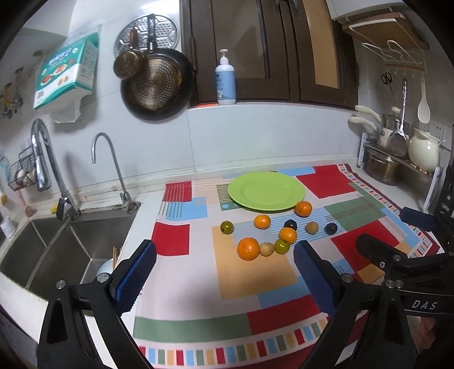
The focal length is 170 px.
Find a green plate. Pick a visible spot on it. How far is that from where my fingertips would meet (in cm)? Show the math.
Where the fingertips would meet: at (224, 238), depth ≈ 13.1 cm
Green plate: at (267, 191), depth ≈ 49.4 cm
Forward = object depth - fingertip depth = 49.4 - 13.1 = 36.3 cm
Right of the fingertips ≈ 12.2 cm
Down from the fingertips ≈ -3.8 cm
Total distance = √(forward² + right² + down²) = √(36.3² + 12.2² + (-3.8)²) = 38.5 cm
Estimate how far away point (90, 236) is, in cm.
48.3
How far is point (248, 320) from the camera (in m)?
0.195
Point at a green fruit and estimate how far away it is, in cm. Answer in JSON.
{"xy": [226, 226], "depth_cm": 35.3}
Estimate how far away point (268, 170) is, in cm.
58.8
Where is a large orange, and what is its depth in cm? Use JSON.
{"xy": [248, 249], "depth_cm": 28.3}
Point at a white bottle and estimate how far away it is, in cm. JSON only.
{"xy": [226, 88], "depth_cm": 46.2}
